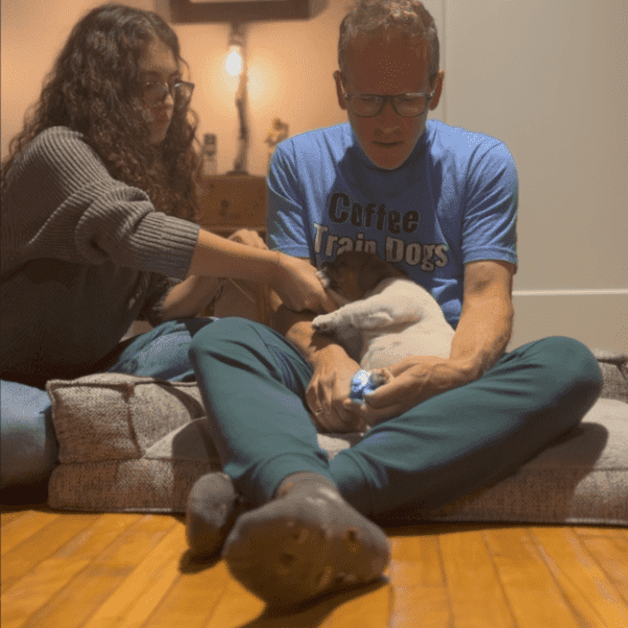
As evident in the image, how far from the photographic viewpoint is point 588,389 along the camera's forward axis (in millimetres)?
912

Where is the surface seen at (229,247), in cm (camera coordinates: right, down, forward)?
(-12, -10, 100)

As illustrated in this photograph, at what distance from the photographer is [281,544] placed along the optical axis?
1.73ft

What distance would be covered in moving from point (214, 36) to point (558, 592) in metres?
2.68

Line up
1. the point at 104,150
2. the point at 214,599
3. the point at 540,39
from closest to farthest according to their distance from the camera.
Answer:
the point at 214,599 → the point at 104,150 → the point at 540,39

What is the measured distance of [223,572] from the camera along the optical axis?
0.55 metres

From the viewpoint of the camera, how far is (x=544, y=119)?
1.85 meters

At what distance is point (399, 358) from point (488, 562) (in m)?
0.32

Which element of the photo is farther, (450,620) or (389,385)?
(389,385)

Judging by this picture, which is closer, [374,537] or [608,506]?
[374,537]

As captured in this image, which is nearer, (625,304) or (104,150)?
(104,150)

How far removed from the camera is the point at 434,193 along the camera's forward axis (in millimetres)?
1084

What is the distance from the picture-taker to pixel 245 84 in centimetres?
283

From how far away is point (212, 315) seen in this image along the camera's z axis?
4.66 feet

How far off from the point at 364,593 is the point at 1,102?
6.72 ft

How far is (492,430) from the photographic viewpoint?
0.85 m

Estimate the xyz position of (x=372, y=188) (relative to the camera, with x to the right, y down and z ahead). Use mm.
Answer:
(92, -198, 1094)

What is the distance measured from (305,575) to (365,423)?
40 centimetres

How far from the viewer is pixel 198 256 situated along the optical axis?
1006mm

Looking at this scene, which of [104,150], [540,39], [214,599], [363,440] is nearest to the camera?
[214,599]

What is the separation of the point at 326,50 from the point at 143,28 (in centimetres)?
195

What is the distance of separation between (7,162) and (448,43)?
1205mm

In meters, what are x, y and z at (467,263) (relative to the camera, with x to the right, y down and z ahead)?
(0.23, -0.08, 1.05)
